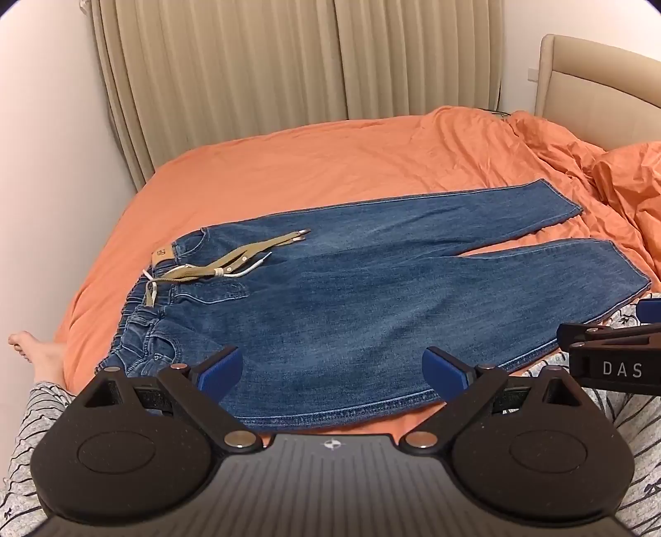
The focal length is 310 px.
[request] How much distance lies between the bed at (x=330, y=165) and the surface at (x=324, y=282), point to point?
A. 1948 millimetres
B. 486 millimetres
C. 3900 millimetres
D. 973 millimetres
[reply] B
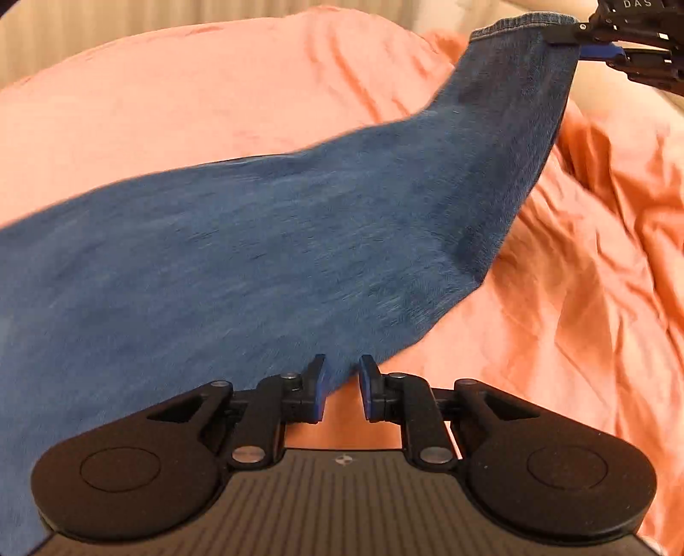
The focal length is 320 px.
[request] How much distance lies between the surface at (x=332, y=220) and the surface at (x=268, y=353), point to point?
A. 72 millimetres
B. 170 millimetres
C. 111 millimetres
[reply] C
